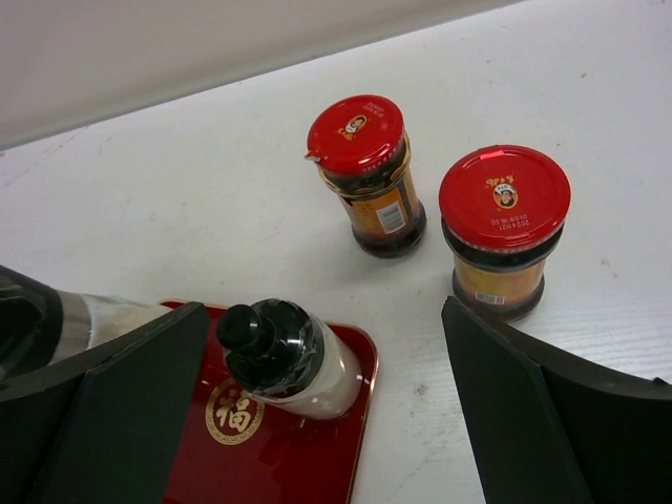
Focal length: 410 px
Measured from the camera, pixel (490, 484) is 4.1 inches away.
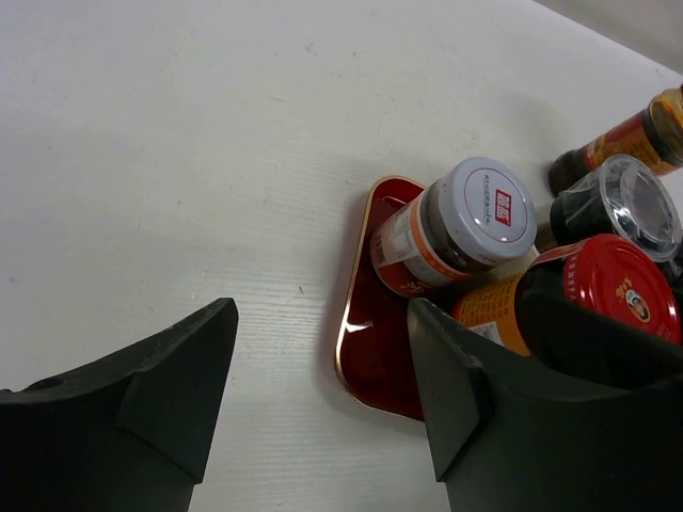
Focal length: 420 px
Measured from the camera, pixel (51, 32) is 10.2 inches away.
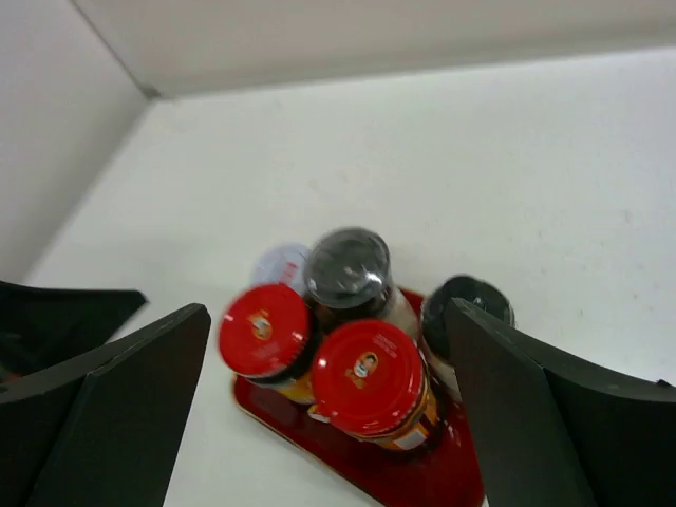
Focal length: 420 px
Measured from the camera, pixel (556, 49) is 21.1 inches away.
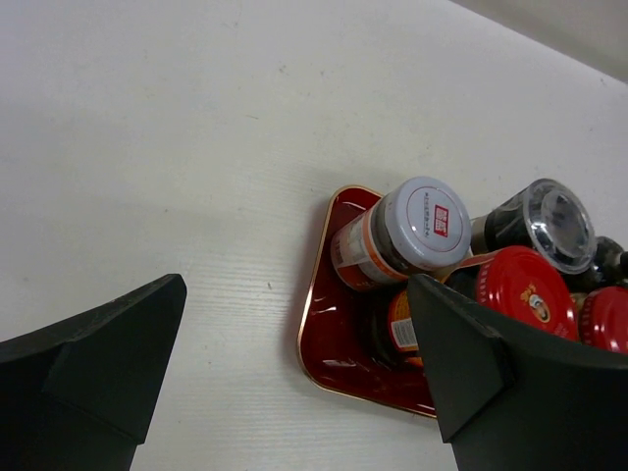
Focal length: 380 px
Measured from the camera, pixel (343, 58) is 15.7 inches away.
